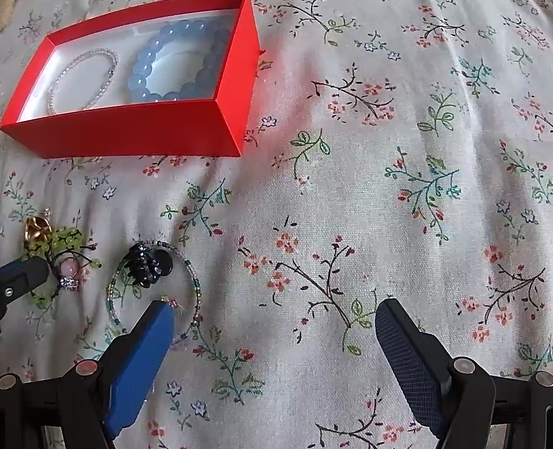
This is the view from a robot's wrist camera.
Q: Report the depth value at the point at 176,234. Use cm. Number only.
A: 17.1
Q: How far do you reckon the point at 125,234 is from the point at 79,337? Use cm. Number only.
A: 7.4
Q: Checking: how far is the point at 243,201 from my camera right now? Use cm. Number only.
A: 17.0
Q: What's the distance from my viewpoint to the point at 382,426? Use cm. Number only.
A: 12.6
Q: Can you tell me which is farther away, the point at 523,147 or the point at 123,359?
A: point at 523,147
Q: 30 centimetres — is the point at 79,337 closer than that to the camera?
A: Yes
